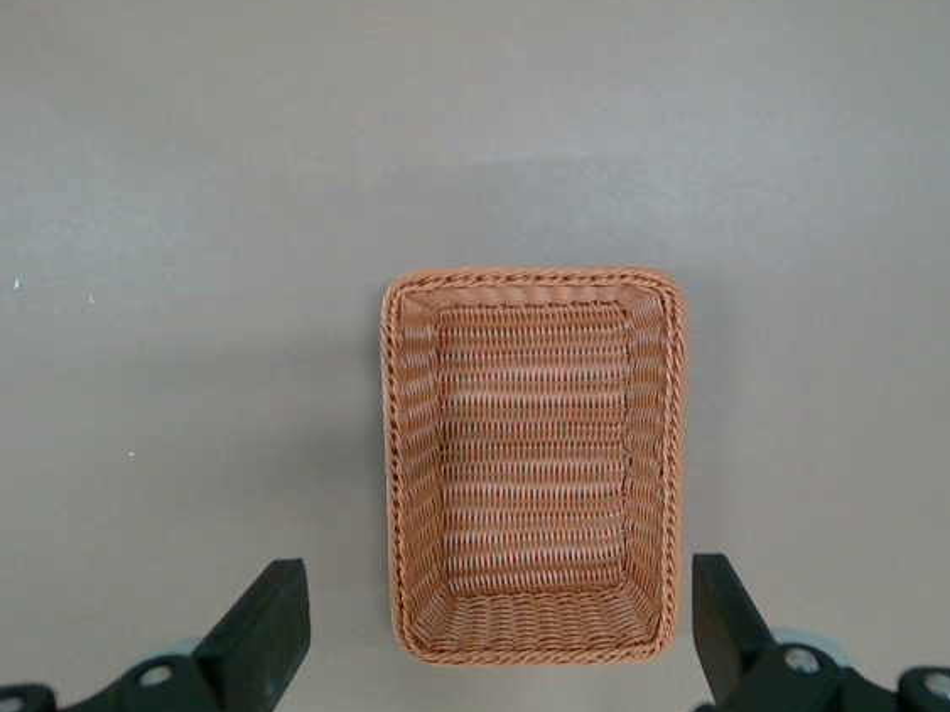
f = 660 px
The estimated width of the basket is 0.244 metres.
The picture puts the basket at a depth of 0.590 metres.
